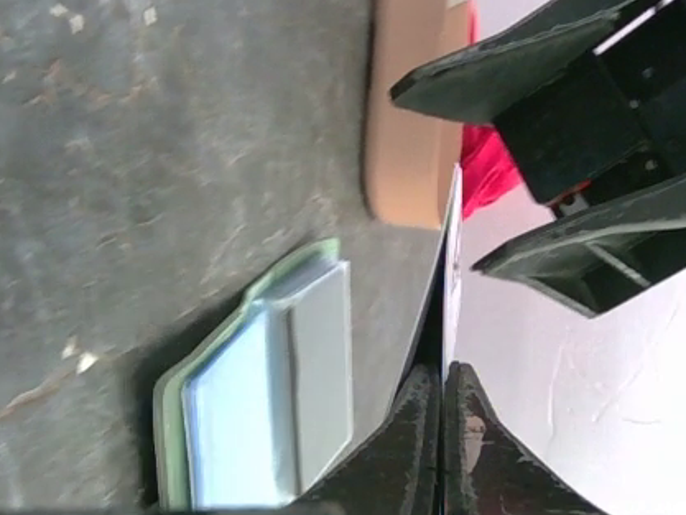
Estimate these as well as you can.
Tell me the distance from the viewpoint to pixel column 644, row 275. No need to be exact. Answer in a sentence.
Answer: Pixel column 644, row 275 appears at a camera distance of 0.24 m.
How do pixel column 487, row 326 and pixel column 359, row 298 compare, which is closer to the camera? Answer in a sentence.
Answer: In this photo, of pixel column 487, row 326 and pixel column 359, row 298, the one closer to the camera is pixel column 359, row 298.
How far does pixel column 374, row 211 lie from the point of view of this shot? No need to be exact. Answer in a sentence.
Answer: Relative to the camera, pixel column 374, row 211 sits at a depth of 0.43 m.
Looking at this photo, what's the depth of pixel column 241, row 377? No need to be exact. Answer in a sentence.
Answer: From the viewpoint of this photo, pixel column 241, row 377 is 0.25 m away.
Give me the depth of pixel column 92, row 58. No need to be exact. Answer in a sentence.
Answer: Along the camera's viewing axis, pixel column 92, row 58 is 0.18 m out.
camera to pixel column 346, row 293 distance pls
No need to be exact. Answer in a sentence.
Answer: The estimated depth of pixel column 346, row 293 from the camera is 0.33 m.
